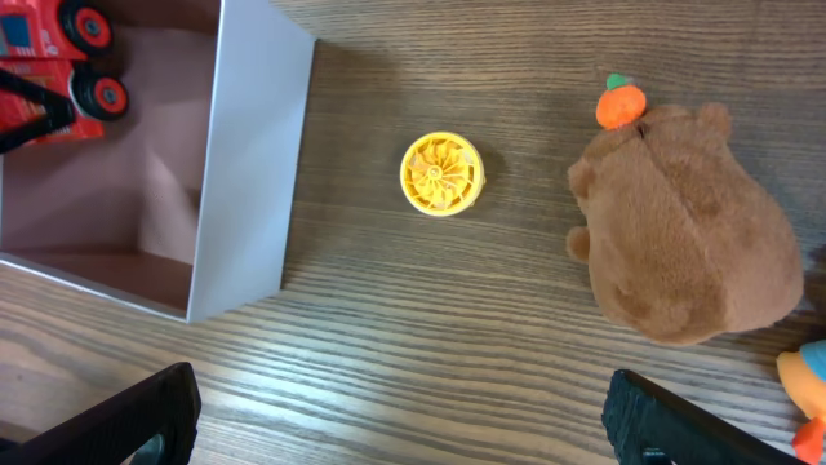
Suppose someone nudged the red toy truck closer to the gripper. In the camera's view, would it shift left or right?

right

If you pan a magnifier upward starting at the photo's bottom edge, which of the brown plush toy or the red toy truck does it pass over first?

the brown plush toy

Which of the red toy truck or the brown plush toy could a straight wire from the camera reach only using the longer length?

the red toy truck

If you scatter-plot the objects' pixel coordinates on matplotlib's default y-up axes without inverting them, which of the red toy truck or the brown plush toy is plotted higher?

the brown plush toy

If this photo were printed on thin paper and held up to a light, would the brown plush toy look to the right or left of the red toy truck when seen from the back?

left

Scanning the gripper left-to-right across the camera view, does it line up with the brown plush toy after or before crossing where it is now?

after

